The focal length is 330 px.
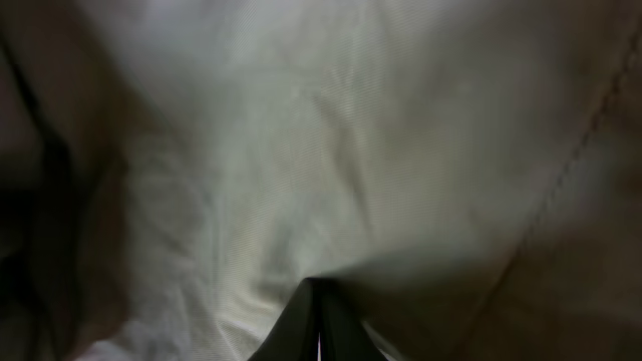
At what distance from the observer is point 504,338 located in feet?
0.273

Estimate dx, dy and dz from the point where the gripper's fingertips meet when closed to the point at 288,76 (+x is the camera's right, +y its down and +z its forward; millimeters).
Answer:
(-8, -65, 0)

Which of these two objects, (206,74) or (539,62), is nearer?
(539,62)

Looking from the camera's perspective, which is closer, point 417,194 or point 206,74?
point 417,194

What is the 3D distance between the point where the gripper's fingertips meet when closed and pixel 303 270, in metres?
0.010

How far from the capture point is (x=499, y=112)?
0.073 m

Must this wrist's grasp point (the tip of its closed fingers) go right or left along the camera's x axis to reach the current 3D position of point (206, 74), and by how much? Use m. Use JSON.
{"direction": "left", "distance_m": 0.038}

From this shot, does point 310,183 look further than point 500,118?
Yes

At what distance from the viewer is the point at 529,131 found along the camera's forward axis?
0.071m

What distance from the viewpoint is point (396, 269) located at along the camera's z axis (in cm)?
8.7

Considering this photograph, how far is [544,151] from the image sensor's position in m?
0.071

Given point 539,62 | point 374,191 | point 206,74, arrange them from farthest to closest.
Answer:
point 206,74 → point 374,191 → point 539,62

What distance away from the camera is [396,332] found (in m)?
0.092

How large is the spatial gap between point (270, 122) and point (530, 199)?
73 mm

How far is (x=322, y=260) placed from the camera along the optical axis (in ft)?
0.311

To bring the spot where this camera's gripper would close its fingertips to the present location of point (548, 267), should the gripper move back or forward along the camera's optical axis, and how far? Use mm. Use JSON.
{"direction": "back", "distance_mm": 20}

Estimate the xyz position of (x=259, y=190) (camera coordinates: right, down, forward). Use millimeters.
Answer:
(-20, 4, 108)

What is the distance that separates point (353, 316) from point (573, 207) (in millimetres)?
53

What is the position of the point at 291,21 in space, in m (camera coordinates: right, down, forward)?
(-0.007, -0.044, 0.090)

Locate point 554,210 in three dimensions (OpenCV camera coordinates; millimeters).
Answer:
(53, 7, 72)

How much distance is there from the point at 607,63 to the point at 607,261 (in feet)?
0.133

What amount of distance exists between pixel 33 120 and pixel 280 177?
0.127 metres

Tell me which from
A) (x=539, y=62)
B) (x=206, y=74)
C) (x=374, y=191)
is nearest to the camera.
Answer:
(x=539, y=62)

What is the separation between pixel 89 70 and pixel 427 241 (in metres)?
0.147

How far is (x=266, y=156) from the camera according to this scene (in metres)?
0.106

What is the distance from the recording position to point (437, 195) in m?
0.082

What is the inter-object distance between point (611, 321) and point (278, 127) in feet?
0.310
